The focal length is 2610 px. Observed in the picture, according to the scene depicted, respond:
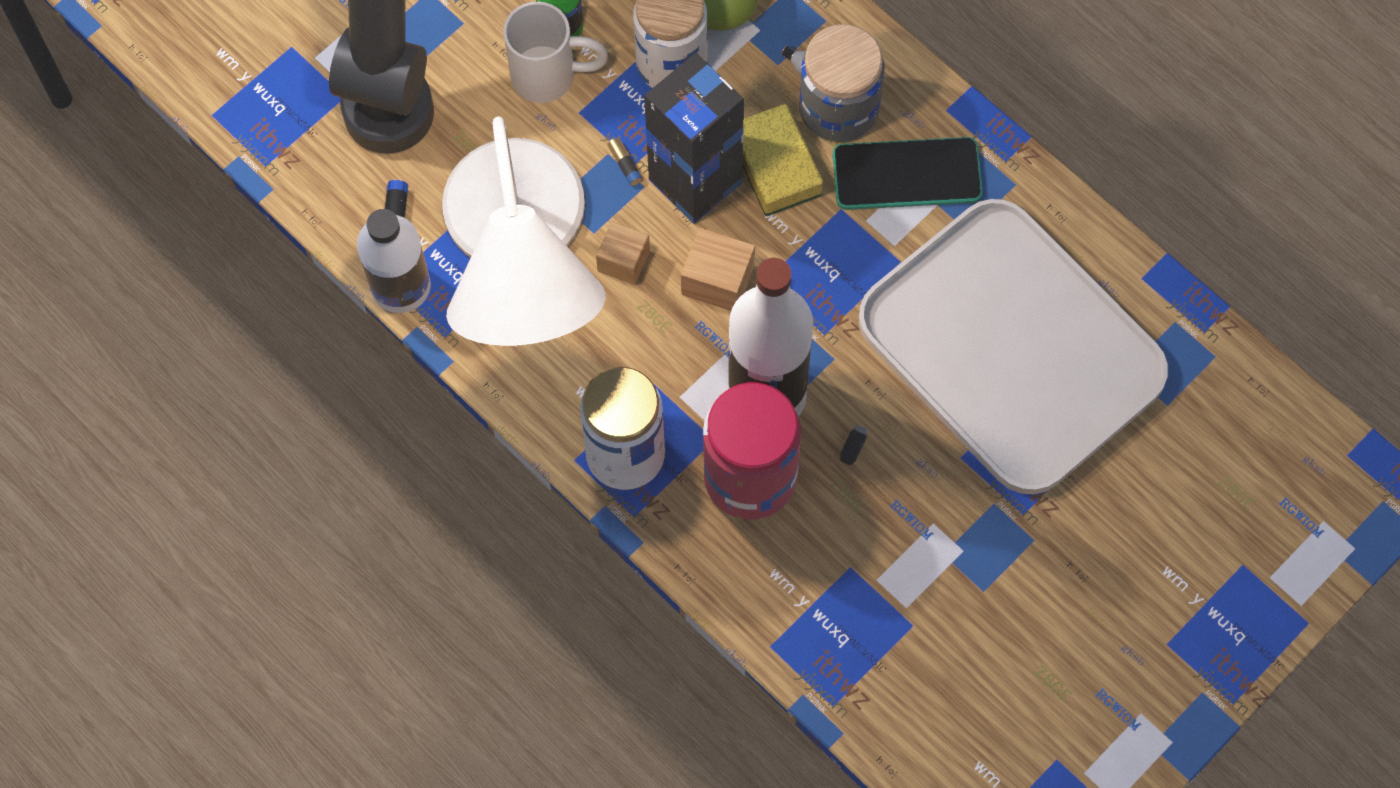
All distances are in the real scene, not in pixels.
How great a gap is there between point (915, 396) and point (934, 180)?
0.229 m

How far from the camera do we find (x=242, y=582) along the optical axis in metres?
3.257

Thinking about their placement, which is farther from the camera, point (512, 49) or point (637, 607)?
point (637, 607)

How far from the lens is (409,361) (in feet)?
11.021

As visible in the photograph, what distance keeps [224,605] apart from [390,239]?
95.3cm

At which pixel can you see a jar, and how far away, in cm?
(841, 83), 253.2 cm

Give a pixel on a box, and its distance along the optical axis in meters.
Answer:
(694,137), 2.423 meters

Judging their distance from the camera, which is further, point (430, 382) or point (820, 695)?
point (430, 382)

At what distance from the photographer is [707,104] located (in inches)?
95.87

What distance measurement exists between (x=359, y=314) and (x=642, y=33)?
0.946 metres

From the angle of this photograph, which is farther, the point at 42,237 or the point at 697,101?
the point at 42,237

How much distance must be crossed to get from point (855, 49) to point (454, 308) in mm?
509

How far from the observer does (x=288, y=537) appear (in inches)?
129.03

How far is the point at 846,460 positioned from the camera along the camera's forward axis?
250.2 cm

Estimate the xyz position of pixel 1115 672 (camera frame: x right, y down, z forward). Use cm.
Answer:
(38.9, 26.1, 243.7)

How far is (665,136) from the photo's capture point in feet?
8.119

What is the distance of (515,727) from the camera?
319.1 cm

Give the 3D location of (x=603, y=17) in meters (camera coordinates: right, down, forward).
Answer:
(-0.099, -0.387, 2.680)

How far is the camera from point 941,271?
8.454ft
